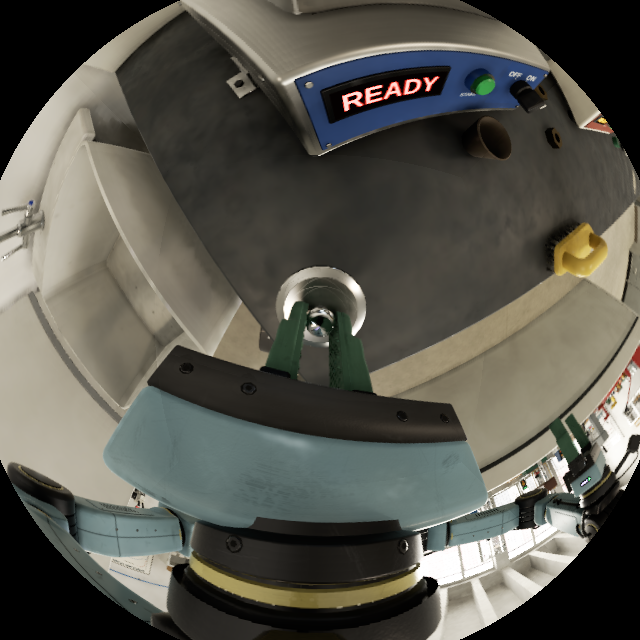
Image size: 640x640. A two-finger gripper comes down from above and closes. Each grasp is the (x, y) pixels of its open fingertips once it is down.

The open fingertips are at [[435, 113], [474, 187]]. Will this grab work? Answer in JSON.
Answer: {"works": false, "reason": "slips"}

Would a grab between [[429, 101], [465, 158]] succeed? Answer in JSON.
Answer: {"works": false, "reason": "finger_hits_object"}

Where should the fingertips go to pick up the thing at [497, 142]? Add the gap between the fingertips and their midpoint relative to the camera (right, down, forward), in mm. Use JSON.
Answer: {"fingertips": [[462, 114], [490, 171]], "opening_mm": 69, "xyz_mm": [163, -183, 116]}

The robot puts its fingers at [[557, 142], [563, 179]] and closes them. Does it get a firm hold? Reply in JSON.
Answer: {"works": false, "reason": "finger_hits_object"}

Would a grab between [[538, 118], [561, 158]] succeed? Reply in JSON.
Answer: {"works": true}

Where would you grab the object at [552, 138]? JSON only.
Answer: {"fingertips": [[545, 121], [557, 155]]}

